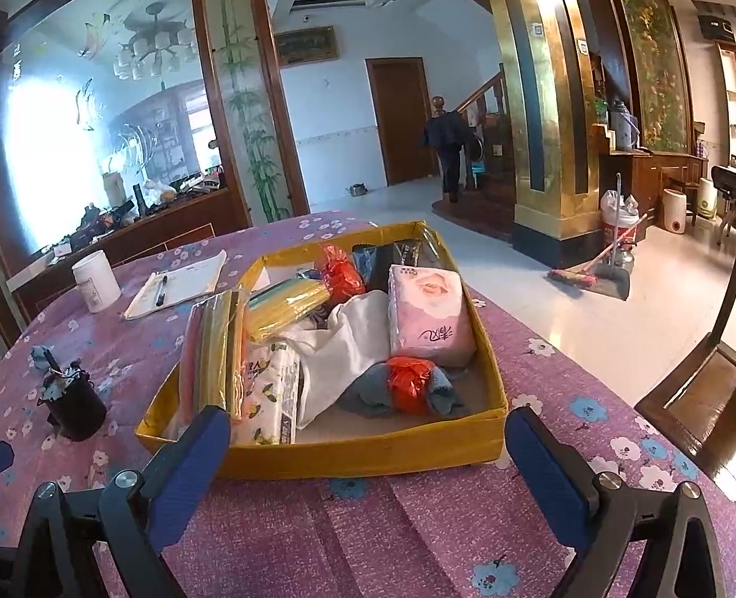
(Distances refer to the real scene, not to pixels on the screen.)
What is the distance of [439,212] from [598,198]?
1693 mm

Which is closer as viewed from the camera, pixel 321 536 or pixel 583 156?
pixel 321 536

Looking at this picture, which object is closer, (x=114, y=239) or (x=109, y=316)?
(x=109, y=316)

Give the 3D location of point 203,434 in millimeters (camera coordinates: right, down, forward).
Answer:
(-48, 39, 84)

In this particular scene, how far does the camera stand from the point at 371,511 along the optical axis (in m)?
0.155

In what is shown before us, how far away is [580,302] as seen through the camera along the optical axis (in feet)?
5.122

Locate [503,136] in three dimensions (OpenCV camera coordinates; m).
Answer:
(1.449, -1.754, 3.085)

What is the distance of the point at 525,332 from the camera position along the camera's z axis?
261mm

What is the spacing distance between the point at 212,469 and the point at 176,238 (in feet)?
4.335

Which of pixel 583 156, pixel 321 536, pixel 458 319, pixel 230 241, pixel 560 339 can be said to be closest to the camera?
pixel 321 536

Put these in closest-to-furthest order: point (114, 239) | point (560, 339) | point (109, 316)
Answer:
point (109, 316)
point (114, 239)
point (560, 339)

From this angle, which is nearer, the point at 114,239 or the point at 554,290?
the point at 114,239

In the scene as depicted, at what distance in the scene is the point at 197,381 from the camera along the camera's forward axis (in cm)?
17.9

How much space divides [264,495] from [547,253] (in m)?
2.212

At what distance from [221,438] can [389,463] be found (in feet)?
0.323

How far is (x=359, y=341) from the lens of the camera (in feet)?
0.742

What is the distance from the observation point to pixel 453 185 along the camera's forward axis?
316.2 centimetres

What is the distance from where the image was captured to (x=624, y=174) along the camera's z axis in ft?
5.683

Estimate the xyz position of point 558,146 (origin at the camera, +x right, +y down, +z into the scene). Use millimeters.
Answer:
(1099, -893, 1566)

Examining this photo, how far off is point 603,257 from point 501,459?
2.174 metres

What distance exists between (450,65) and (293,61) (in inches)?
95.29

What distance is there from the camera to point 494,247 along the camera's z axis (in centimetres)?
235.9

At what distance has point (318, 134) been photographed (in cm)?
423.9
